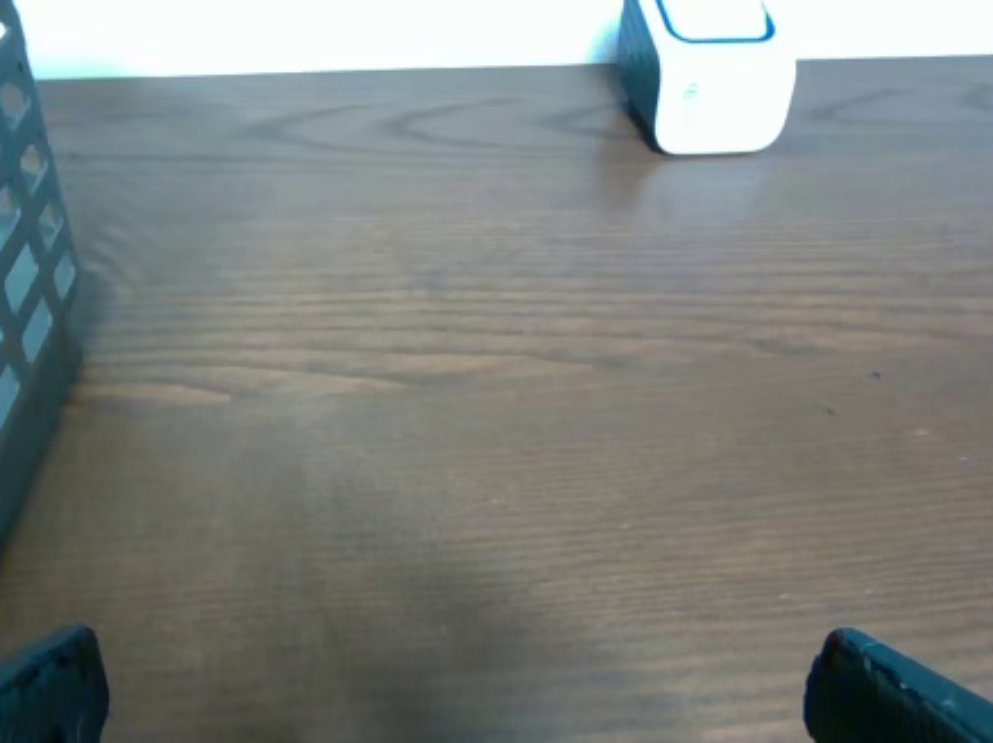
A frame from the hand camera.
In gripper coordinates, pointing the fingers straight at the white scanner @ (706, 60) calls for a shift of 14.8 cm to the right and 6.7 cm up.
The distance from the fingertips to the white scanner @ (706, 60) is 43.6 cm.
